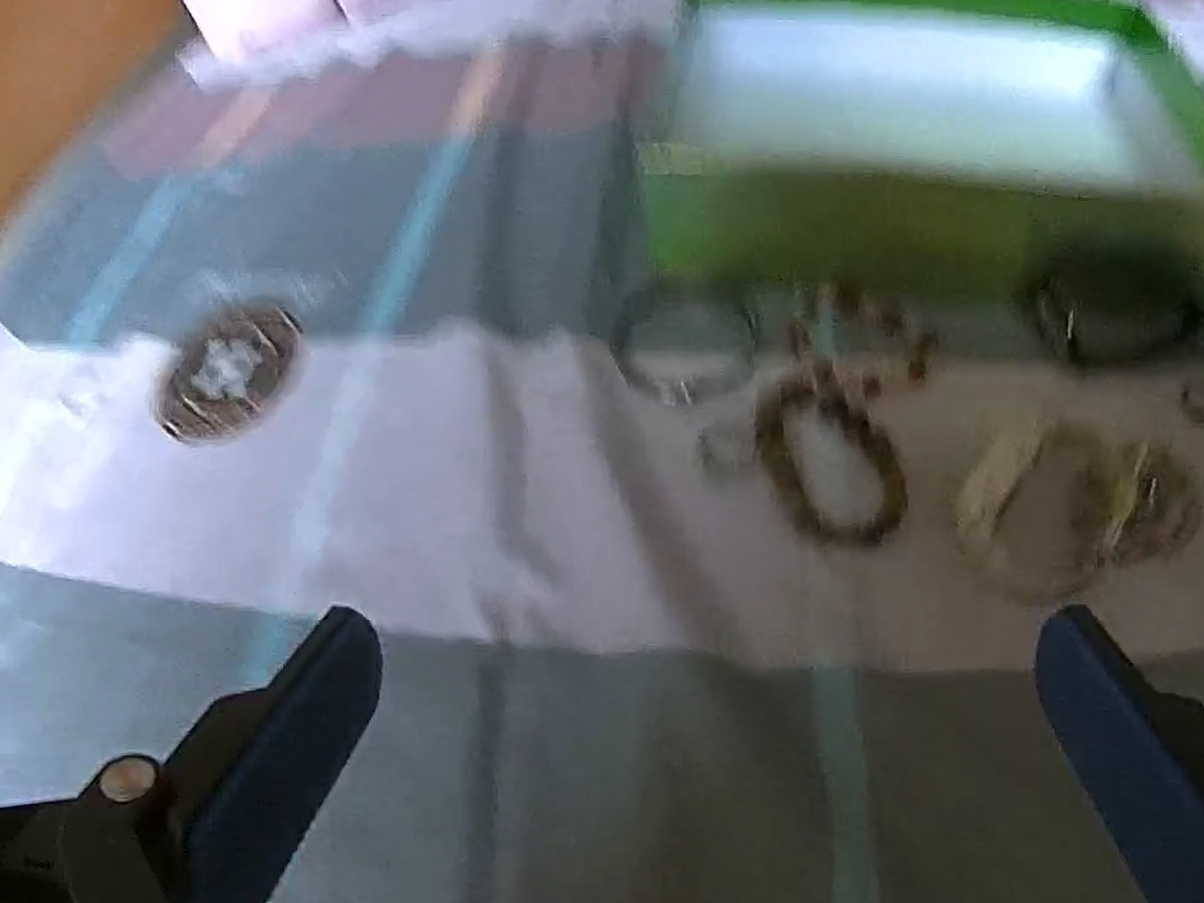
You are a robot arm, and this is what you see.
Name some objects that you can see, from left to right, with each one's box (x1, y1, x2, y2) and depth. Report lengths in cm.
- silver bangle: [612, 281, 760, 407]; 32.6 cm
- brown beaded bracelet: [754, 369, 908, 547]; 31.9 cm
- brown beaded bracelet: [788, 284, 935, 401]; 32.1 cm

